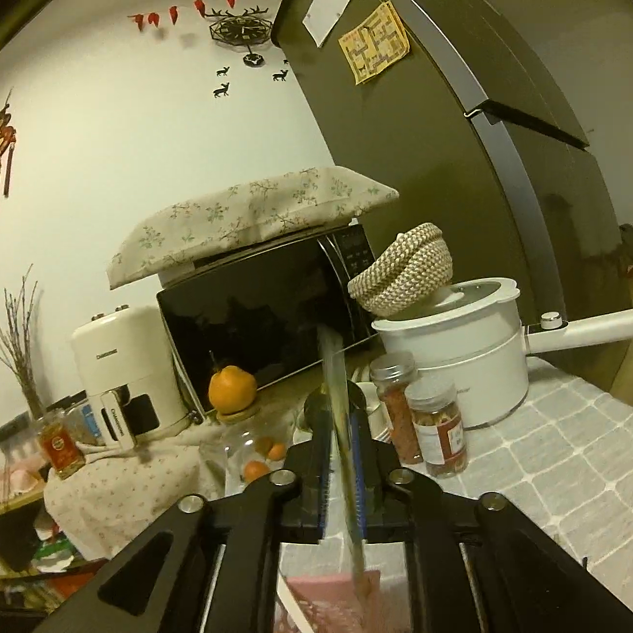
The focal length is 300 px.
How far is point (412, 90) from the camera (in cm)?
49.9
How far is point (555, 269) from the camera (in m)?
0.442
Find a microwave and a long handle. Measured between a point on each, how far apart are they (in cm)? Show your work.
Microwave: pixel (249, 308), depth ≈ 53.3 cm
Long handle: pixel (111, 405), depth ≈ 42.8 cm
Gap in the image plane ≈ 31.4 cm
Depth gap = 53.3 - 42.8 = 10.5 cm
Distance = √(gap in the image plane² + depth gap²) = √(31.4² + 10.5²) = 33.1 cm
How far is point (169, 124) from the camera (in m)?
0.694
